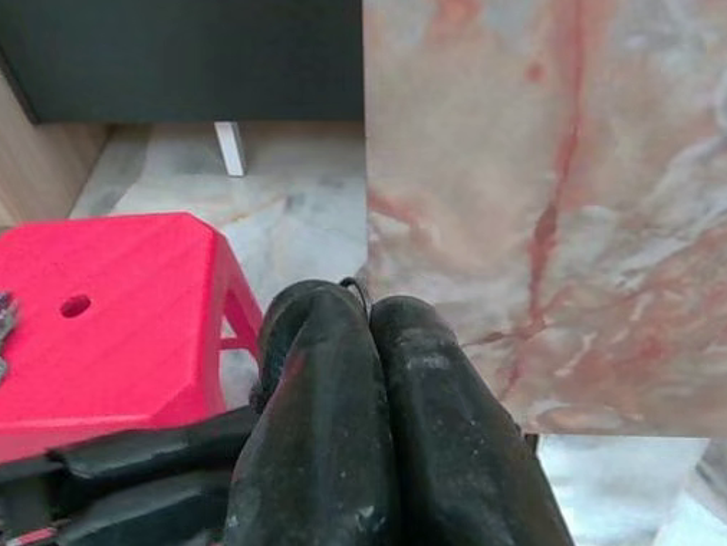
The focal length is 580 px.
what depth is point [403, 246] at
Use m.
0.48 m
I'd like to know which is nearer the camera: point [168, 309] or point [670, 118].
point [670, 118]
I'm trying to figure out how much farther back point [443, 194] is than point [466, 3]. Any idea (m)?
0.10 m
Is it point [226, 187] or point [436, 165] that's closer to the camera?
point [436, 165]
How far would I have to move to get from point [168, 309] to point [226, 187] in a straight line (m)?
0.78 m
